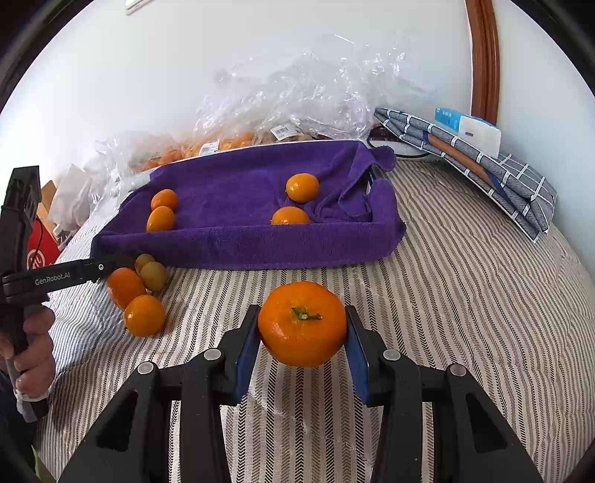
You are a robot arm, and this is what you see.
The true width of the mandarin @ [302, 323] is 4.0 centimetres.
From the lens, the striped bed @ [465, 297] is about 14.0 centimetres away.
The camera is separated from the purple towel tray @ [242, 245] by 17.4 centimetres.
